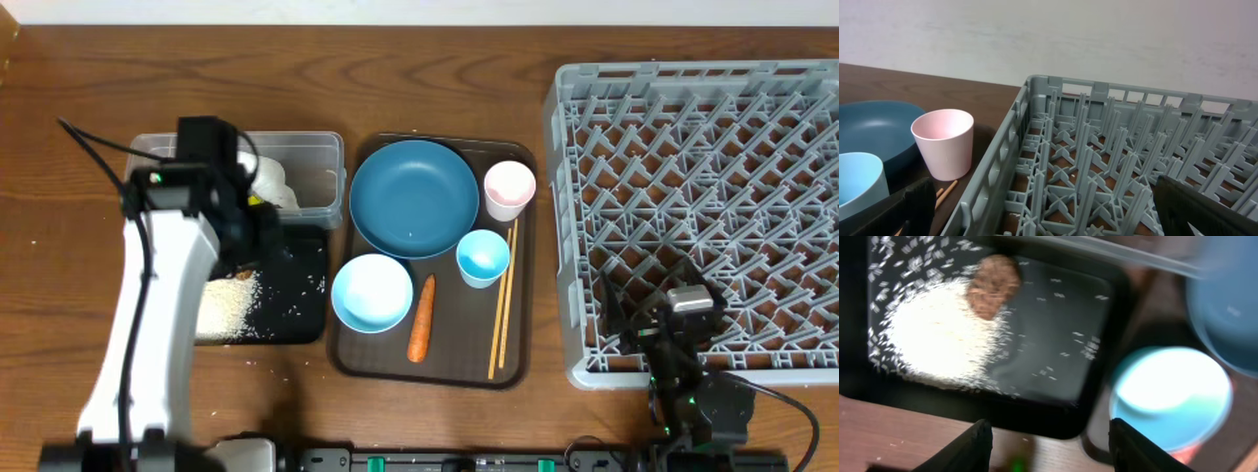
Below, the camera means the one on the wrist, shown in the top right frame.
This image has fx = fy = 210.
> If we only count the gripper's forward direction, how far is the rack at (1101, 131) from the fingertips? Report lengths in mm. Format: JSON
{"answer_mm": 320}
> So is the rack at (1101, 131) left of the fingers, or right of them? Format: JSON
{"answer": "right"}
